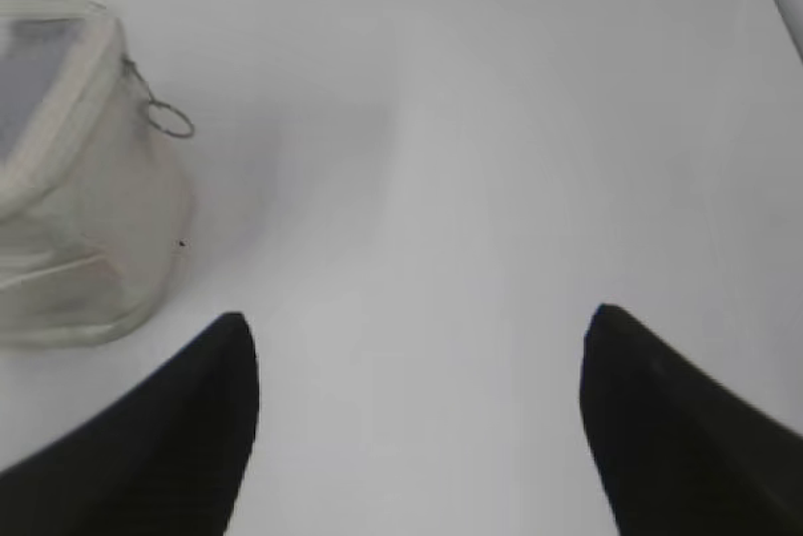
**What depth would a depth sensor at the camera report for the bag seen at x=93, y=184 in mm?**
301

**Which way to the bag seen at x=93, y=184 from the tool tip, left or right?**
left

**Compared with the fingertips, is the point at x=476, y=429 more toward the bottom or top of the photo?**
bottom

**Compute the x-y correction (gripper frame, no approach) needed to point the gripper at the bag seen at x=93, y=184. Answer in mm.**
left: 147; down: 34

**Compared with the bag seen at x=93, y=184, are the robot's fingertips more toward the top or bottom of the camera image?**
bottom

